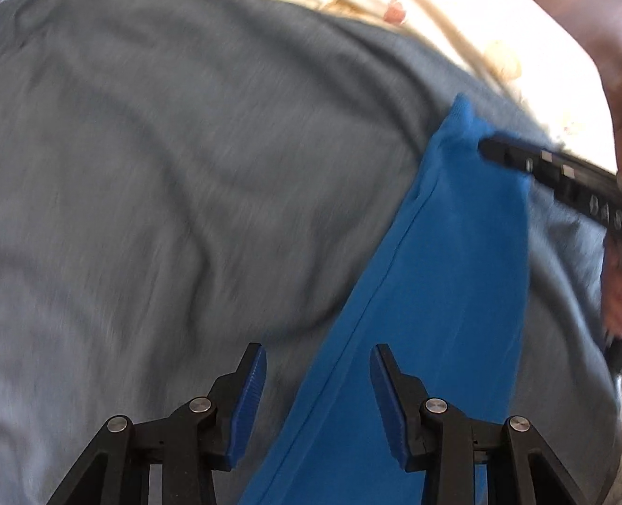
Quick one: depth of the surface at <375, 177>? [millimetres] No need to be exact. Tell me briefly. Around 199mm.
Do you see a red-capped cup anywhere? no
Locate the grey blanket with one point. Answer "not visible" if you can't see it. <132, 192>
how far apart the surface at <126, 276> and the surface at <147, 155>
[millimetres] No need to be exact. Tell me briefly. 78mm
